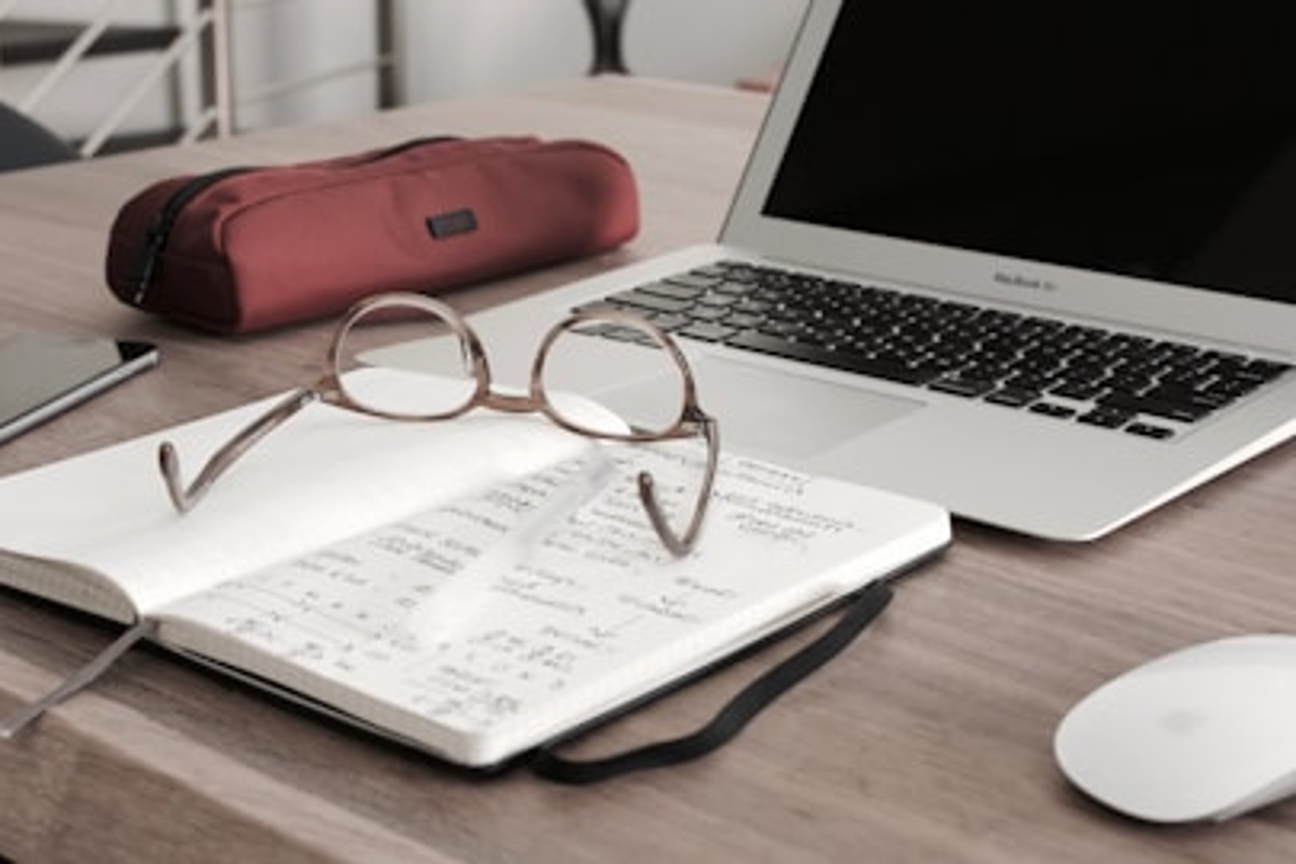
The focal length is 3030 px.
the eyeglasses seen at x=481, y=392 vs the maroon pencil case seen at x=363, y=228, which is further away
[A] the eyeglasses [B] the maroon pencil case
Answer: [B]
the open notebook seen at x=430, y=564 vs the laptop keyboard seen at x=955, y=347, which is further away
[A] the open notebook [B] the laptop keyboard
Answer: [B]
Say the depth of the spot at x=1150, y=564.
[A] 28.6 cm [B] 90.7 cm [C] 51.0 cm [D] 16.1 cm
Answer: [B]
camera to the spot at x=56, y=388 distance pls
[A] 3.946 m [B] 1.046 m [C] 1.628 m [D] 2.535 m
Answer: [B]
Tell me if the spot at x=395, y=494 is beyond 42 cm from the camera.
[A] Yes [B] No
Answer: [A]
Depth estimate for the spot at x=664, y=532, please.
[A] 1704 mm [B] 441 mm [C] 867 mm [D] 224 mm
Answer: [C]
